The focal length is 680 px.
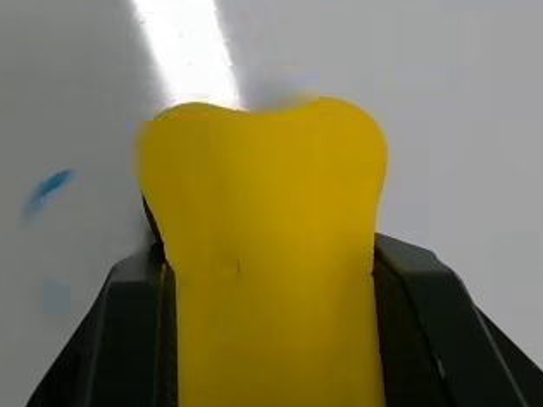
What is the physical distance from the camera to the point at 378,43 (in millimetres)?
133

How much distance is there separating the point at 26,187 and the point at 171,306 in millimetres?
47

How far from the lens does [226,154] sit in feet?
0.300

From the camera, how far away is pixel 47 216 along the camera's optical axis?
4.47 inches

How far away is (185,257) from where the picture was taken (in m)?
0.086

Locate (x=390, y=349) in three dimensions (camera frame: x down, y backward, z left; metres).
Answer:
(0.017, -0.081, -0.014)

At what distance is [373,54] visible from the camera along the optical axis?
133 mm

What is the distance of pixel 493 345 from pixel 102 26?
0.087 meters

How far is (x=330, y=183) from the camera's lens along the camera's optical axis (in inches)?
3.65

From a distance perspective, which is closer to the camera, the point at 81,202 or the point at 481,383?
the point at 481,383

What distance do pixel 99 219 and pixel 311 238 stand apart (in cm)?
4.4

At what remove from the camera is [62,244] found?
0.371 ft

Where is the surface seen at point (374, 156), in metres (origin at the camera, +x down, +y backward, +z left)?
(-0.007, -0.097, -0.014)

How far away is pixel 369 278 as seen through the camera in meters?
0.088

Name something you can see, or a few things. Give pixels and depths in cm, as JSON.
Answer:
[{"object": "yellow eraser", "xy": [259, 342], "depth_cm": 8.2}]

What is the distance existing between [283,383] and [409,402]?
1.4cm

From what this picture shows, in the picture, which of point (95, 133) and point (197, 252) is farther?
point (95, 133)
